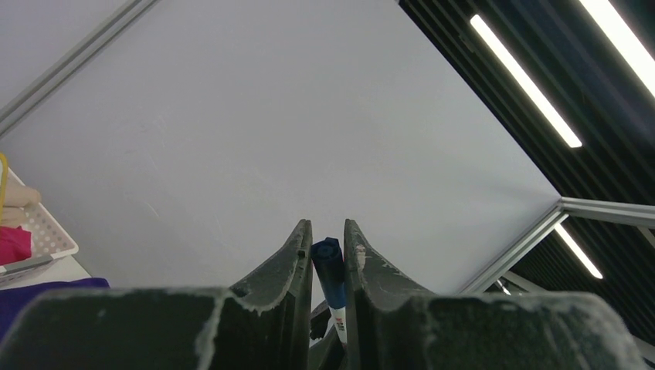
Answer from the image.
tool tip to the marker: 23 millimeters.
